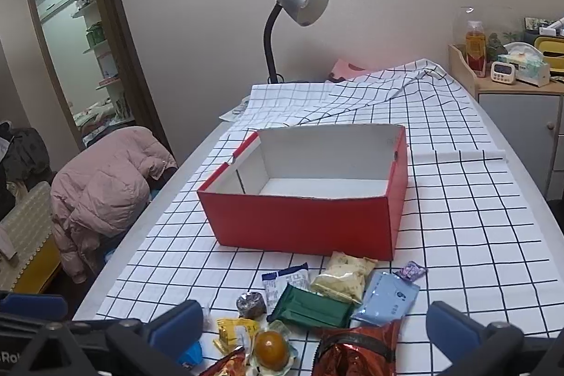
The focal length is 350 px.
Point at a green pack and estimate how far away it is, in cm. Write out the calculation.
Position in the image: (299, 307)
Edges: (277, 302), (349, 319)
Apparent span = √((349 - 277)² + (319 - 302)²) = 74 px
Physical span ≈ 8.7 cm
Depth = focal length × physical span / apparent span = 350 × 8.7 / 74 = 41.1 cm
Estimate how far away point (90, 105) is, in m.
3.63
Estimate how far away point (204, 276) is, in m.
0.51
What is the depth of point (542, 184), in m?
1.01
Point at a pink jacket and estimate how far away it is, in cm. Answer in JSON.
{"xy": [101, 192], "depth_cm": 106.4}
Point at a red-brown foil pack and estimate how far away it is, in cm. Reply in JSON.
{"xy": [358, 353], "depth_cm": 30.2}
